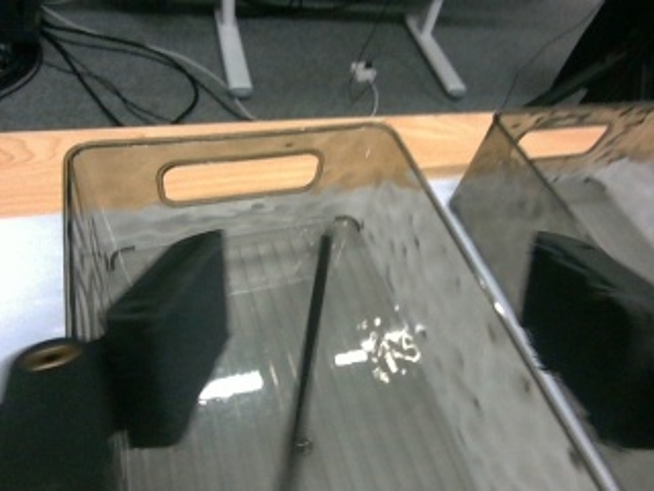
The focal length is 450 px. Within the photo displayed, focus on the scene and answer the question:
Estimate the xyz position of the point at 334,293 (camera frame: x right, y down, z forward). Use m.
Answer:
(0.004, 0.027, 0.253)

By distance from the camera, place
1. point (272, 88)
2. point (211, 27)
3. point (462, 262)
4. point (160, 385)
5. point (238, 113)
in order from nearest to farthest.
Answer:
point (160, 385) → point (462, 262) → point (238, 113) → point (272, 88) → point (211, 27)

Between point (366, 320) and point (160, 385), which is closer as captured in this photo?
point (160, 385)

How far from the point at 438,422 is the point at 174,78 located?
1.38 metres

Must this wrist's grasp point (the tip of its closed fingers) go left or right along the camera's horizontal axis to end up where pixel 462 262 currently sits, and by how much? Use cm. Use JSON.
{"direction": "right", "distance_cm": 4.8}

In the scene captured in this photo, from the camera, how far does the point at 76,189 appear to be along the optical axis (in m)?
0.18

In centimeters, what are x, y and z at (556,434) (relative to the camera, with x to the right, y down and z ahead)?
(8.3, 6.9, 15.8)

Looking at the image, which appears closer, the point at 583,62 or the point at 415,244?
the point at 415,244

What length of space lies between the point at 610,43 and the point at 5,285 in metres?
1.58

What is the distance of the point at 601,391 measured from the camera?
7.3 centimetres

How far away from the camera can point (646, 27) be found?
1204 mm

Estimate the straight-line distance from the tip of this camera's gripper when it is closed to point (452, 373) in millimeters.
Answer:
124

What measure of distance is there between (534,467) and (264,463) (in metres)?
0.11

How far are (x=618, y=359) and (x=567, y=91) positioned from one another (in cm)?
158.5

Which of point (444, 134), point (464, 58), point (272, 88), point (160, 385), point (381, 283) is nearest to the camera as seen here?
point (160, 385)

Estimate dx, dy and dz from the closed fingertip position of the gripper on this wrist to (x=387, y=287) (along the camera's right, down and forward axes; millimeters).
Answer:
(24, 17, 146)

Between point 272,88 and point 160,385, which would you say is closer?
point 160,385

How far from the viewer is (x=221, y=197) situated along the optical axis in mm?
246

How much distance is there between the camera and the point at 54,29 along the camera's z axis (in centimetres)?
138.6

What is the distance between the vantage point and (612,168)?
0.35m

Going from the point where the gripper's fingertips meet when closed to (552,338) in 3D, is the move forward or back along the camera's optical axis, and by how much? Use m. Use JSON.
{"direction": "back", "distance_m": 0.026}

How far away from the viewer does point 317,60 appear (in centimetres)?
153.3

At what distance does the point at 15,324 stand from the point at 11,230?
0.06 m

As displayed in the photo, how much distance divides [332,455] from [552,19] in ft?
8.09

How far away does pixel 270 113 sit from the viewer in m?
1.33

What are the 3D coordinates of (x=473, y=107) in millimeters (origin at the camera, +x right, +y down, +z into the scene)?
(509, -480, 1534)

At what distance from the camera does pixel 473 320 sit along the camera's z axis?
19.4 cm
